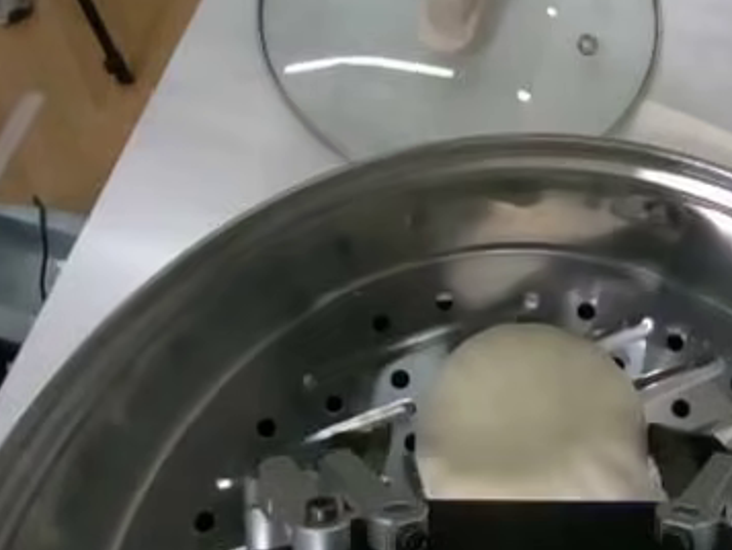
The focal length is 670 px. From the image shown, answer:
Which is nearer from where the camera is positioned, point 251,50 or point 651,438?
point 651,438

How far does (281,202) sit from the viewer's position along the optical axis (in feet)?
0.635

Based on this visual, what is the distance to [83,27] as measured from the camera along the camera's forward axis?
1.523 m

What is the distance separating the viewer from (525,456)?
19.2cm

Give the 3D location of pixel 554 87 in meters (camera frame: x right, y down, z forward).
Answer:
(0.128, -0.128, 0.442)

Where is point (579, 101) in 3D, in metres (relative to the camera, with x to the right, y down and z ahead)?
(0.144, -0.117, 0.436)

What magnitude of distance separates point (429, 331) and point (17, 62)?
152.0 centimetres

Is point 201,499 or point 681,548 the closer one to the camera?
point 681,548

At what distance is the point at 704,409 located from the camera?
22.6 cm

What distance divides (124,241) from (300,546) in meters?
0.341

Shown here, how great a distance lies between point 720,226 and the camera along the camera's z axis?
0.196 m

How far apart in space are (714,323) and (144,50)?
1.459 m

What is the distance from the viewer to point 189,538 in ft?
0.782

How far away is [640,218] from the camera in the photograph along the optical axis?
0.702 ft

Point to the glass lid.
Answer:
[443, 19]

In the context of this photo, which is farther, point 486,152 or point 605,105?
point 605,105

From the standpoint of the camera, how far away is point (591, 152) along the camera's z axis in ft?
0.641

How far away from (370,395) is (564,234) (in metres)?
0.092
